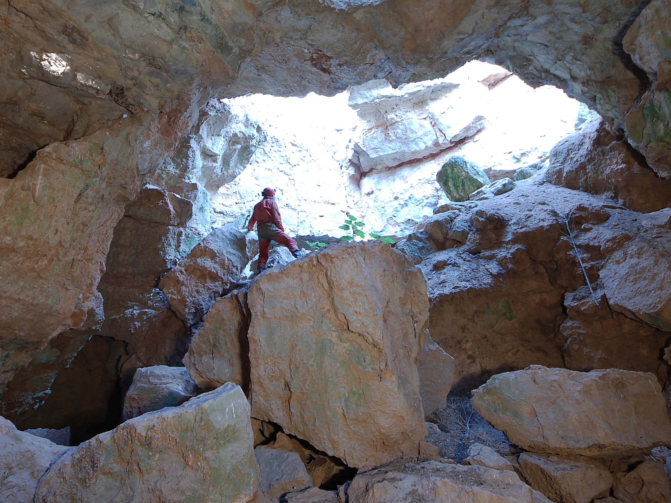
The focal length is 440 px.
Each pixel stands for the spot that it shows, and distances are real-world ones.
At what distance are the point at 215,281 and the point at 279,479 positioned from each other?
137 inches

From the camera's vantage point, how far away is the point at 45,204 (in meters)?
4.02

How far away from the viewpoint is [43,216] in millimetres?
4024

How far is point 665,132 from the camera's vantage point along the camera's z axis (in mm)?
4616

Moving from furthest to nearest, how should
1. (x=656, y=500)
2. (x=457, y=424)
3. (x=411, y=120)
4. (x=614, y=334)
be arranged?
(x=411, y=120)
(x=614, y=334)
(x=457, y=424)
(x=656, y=500)

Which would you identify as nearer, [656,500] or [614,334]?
[656,500]

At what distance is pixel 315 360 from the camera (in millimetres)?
3122

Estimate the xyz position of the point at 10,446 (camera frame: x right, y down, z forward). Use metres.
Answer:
(-2.10, 1.24, 2.90)

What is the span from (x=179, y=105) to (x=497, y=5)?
12.1ft

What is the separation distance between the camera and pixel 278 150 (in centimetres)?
1229

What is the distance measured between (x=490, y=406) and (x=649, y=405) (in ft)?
3.53

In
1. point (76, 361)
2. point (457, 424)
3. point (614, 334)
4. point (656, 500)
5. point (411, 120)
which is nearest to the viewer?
point (656, 500)

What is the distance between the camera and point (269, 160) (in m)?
12.0

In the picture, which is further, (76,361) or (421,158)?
(421,158)

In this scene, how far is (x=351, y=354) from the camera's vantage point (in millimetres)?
3085

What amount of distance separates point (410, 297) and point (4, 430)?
300 cm

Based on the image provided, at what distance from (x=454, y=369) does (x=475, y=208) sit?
2737 millimetres

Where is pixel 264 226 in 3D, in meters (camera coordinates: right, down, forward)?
(-1.03, -0.39, 6.30)

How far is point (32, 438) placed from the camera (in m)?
3.23

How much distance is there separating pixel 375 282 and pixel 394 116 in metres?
11.3

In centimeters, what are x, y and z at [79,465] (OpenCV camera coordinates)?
(-150, 123, 266)

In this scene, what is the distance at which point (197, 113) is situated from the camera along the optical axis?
5790 mm

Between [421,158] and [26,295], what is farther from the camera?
[421,158]
